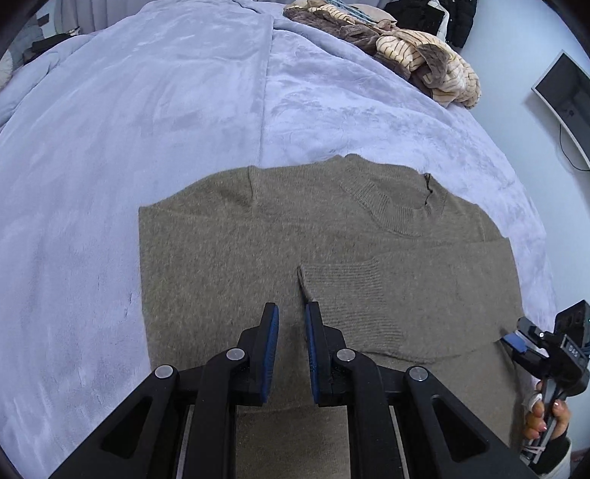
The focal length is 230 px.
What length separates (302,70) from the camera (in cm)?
32.8

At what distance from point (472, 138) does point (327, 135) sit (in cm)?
42.0

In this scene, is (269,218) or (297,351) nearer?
(297,351)

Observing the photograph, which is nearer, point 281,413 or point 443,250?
point 281,413

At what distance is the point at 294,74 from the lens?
1.048ft

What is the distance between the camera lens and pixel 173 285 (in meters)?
0.140

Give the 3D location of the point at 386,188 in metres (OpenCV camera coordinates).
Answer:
(0.094, -0.053, 0.226)

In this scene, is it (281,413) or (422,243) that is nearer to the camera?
(281,413)

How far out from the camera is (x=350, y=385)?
6.7cm

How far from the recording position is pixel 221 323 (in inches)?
5.37

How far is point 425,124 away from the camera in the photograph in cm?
31.5

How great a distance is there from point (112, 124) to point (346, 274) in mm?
287

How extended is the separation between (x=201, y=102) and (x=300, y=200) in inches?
7.00

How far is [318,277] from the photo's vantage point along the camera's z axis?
166mm

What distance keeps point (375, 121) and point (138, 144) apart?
0.290m

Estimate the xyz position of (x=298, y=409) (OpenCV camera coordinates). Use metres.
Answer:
(0.003, 0.111, 0.124)

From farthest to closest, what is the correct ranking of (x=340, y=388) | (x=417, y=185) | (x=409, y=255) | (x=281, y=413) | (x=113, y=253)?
(x=417, y=185) > (x=409, y=255) > (x=113, y=253) > (x=281, y=413) > (x=340, y=388)

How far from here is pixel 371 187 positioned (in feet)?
0.716

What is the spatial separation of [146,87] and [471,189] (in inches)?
19.78

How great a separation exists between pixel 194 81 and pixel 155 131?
0.112 metres

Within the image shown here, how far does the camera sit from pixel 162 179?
181mm

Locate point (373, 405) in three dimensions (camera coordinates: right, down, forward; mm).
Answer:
(23, 47, 52)

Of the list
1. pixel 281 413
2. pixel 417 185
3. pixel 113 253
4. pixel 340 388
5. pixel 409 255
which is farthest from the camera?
pixel 417 185
